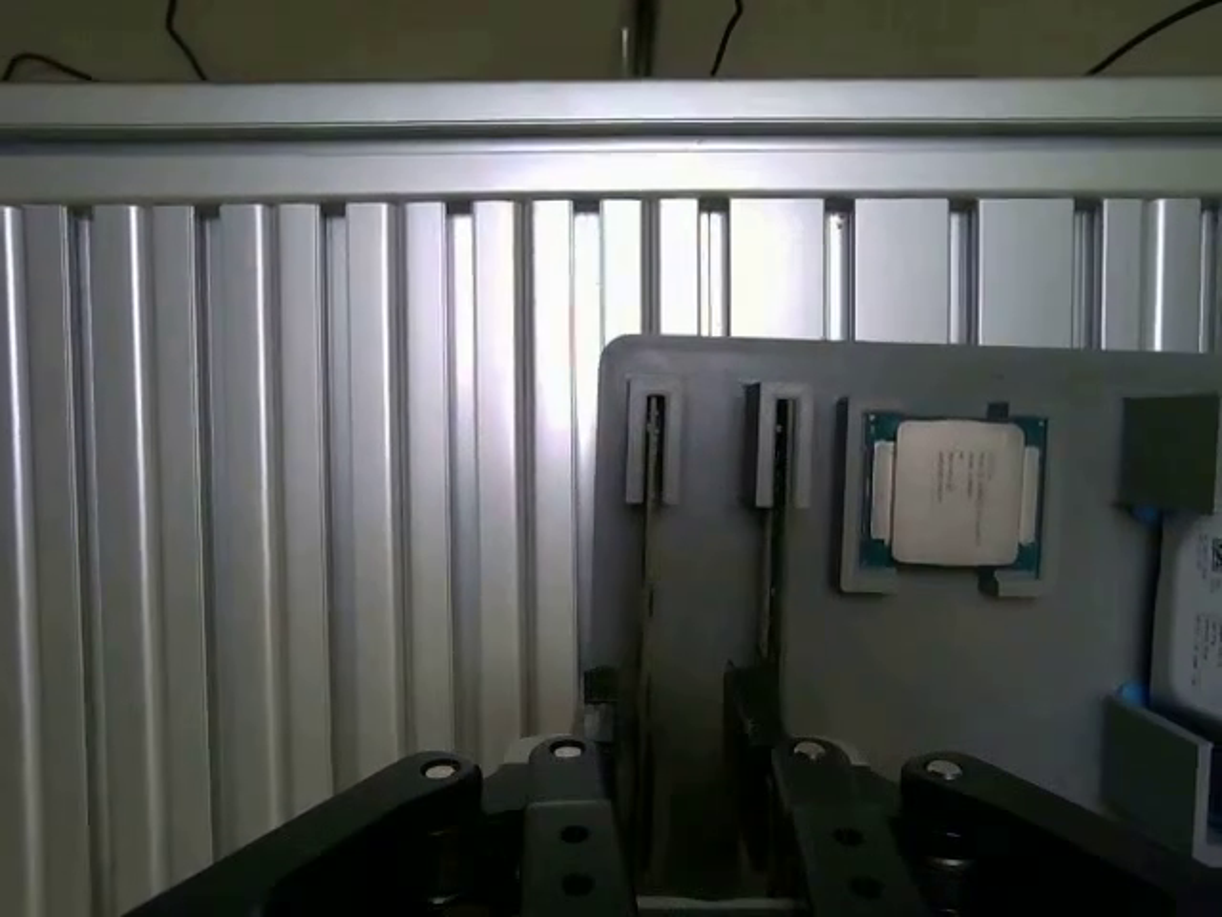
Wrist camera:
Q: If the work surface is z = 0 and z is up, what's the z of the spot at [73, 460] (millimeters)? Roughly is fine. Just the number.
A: 0
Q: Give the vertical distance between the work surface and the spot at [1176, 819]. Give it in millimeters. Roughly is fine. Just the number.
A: 40
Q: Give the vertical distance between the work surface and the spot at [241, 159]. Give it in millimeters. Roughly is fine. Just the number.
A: 0
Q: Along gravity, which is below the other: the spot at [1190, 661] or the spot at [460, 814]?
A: spot at [1190, 661]
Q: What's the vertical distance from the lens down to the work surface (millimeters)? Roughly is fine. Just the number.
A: 239
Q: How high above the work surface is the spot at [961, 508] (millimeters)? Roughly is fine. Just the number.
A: 22
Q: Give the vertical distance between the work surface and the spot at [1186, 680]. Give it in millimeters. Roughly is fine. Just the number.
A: 27
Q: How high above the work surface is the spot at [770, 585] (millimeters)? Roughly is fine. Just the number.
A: 17
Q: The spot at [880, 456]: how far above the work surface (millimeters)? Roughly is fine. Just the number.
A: 21
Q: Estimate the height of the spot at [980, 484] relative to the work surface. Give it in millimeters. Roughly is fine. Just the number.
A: 22
